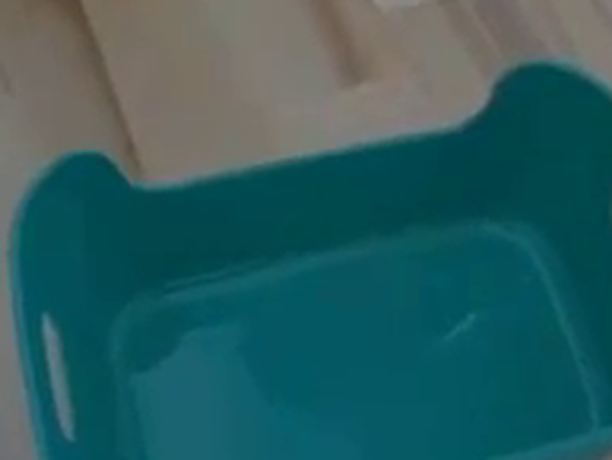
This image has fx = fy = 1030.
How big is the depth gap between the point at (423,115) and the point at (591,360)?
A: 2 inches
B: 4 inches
A
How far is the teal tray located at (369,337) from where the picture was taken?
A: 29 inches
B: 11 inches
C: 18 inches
B
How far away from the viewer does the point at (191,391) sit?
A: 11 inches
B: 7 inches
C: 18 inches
A
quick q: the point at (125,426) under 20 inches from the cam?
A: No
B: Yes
B
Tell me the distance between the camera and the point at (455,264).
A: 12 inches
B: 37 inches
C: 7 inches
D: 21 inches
A
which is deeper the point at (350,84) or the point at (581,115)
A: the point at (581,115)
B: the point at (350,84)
B
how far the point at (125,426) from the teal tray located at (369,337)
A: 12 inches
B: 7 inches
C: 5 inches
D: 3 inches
D
